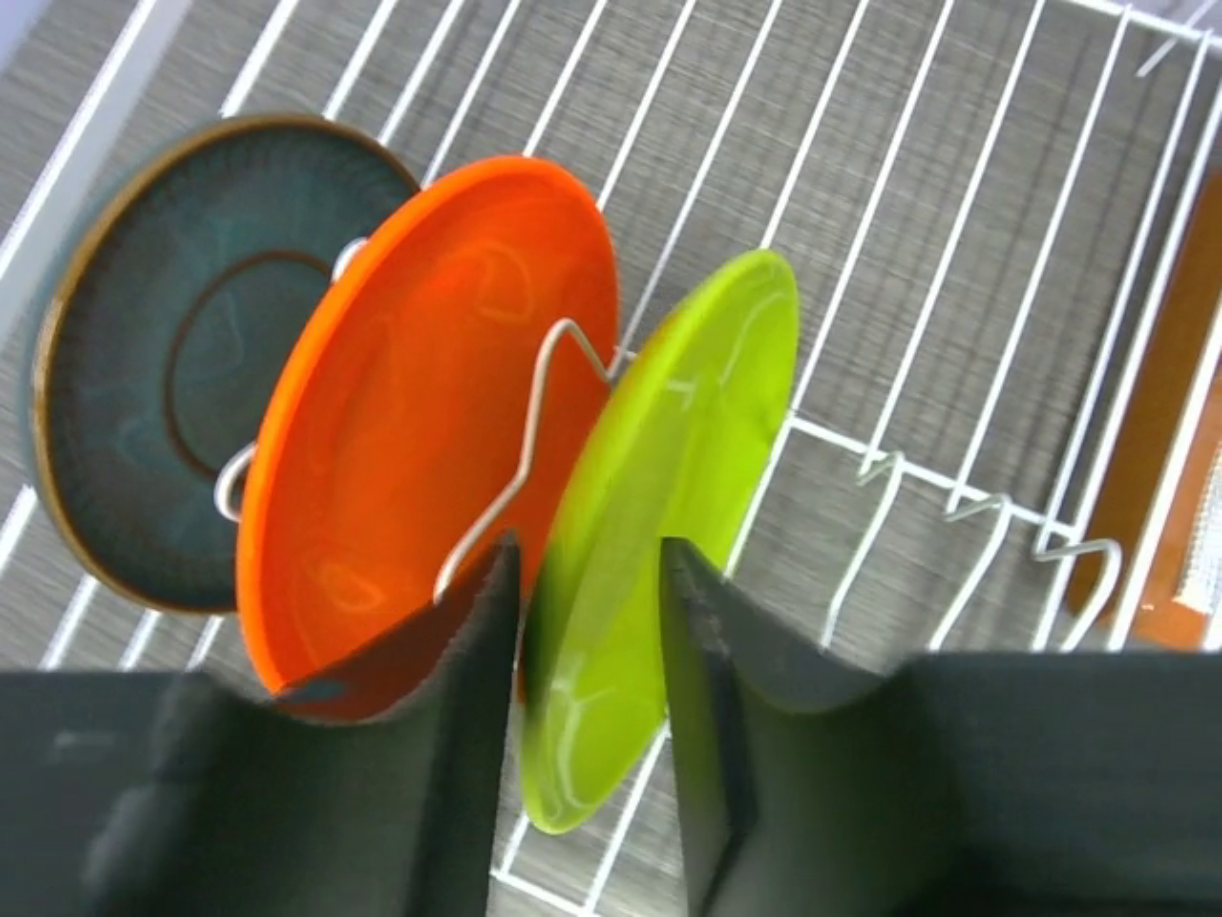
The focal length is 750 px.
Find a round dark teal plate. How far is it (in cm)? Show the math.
Pixel: (184, 287)
Edge pixels: (86, 564), (284, 115)
Span in pixels = sqrt((284 - 86)**2 + (564 - 115)**2) = 491 px
Physical span ~ 11.1 cm
Distance from the camera = focal length * physical span / span in pixels = 750 * 11.1 / 491 = 17.0 cm
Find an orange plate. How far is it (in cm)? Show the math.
Pixel: (396, 411)
Edge pixels: (244, 633), (575, 179)
Span in pixels = sqrt((575 - 244)**2 + (633 - 179)**2) = 562 px
Physical span ~ 12.5 cm
Distance from the camera = focal length * physical span / span in pixels = 750 * 12.5 / 562 = 16.7 cm
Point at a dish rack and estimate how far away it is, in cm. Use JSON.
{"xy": [974, 172], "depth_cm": 28.3}
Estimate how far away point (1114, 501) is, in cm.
25.0
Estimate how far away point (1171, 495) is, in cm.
22.7
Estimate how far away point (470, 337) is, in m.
0.182
